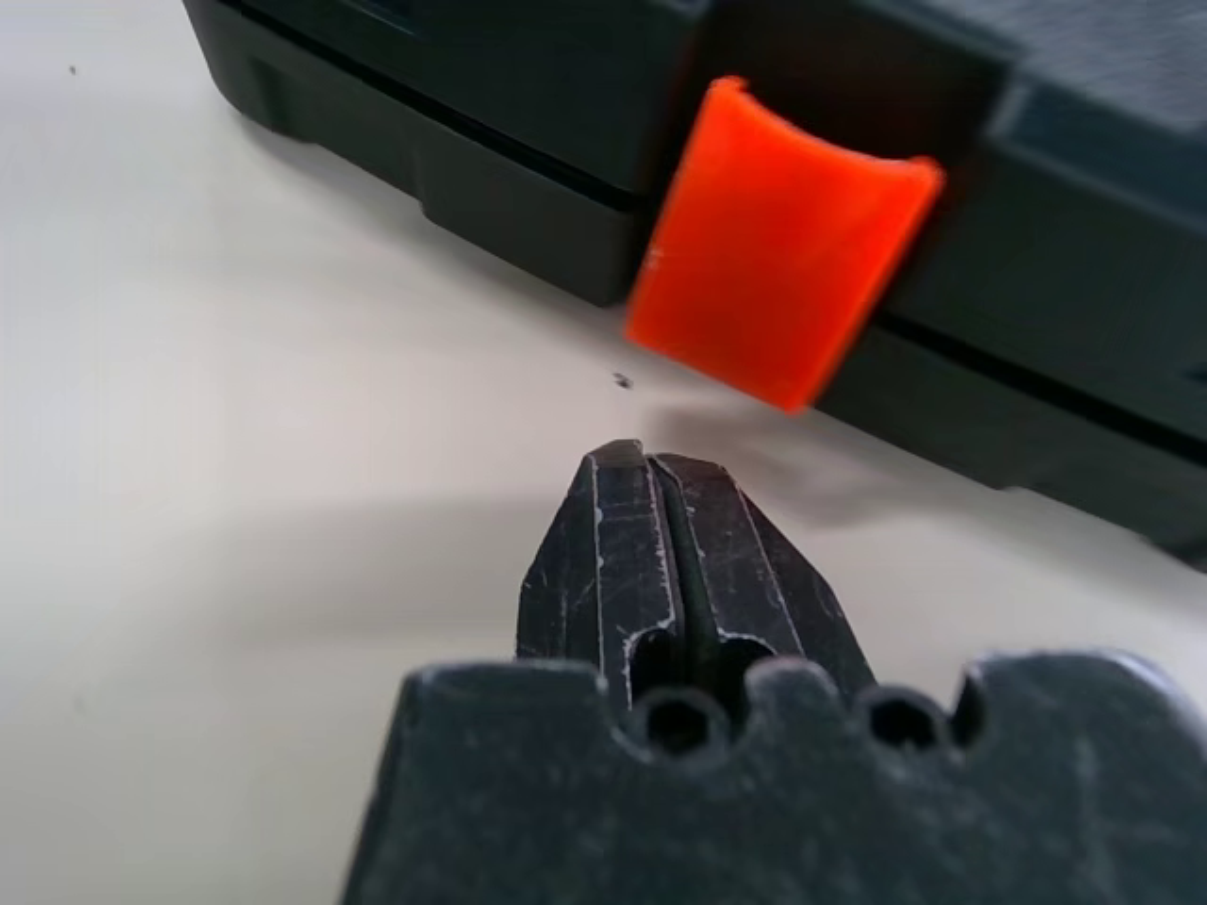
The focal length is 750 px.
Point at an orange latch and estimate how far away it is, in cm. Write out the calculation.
Pixel: (779, 242)
Edge pixels: (722, 380), (824, 140)
Size in the image = √((824 − 722)² + (380 − 140)²) = 261 px
Actual size ≈ 3.6 cm
Distance from the camera = focal length × actual size / size in the image = 750 × 3.6 / 261 = 10.3 cm
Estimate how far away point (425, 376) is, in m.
0.12
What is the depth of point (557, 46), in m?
0.10
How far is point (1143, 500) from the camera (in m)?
0.12
